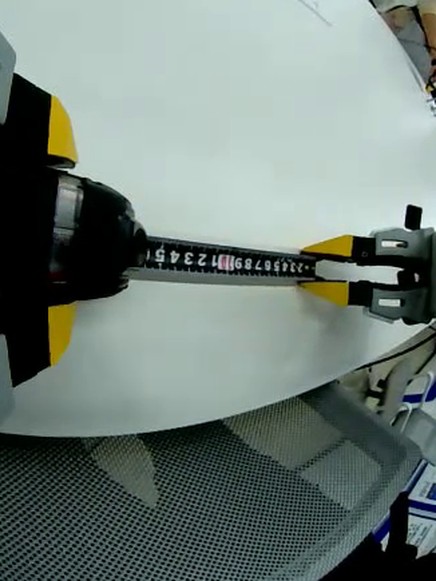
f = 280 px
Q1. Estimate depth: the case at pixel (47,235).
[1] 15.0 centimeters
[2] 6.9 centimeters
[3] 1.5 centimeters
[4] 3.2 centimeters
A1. 2

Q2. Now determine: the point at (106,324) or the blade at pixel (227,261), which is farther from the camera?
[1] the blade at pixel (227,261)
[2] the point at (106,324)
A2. 1

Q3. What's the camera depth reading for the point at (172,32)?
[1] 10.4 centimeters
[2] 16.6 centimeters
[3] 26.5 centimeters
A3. 2

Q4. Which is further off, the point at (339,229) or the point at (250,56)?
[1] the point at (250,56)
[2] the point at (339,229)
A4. 2

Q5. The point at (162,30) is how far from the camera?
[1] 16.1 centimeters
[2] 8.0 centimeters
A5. 1

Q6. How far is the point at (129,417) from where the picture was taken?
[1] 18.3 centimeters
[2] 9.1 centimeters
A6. 1

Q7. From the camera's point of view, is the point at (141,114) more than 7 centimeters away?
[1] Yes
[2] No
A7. 1

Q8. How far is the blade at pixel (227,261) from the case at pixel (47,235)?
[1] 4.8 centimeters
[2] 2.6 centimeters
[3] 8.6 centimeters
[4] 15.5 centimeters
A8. 4

